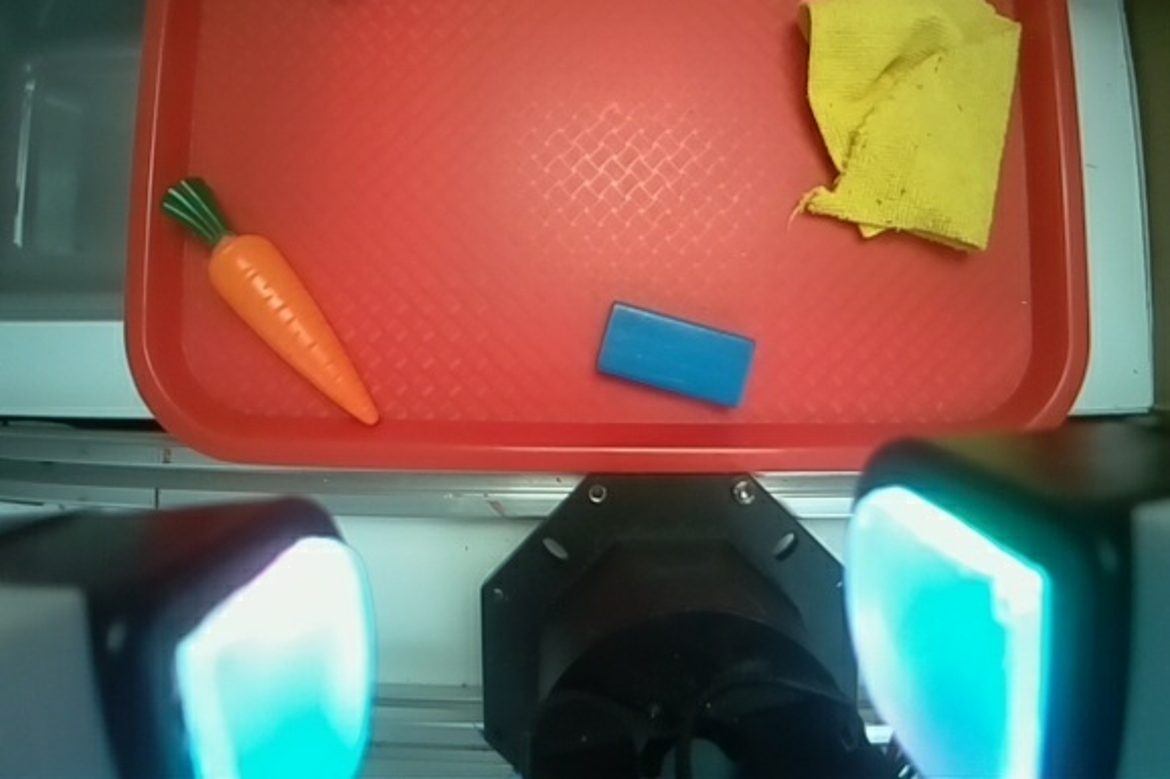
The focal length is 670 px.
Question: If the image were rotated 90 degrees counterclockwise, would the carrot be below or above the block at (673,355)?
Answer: below

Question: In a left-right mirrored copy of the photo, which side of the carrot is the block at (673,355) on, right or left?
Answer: left

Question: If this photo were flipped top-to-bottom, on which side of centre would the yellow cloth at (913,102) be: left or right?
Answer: right

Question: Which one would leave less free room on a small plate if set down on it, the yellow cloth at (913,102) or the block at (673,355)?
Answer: the yellow cloth

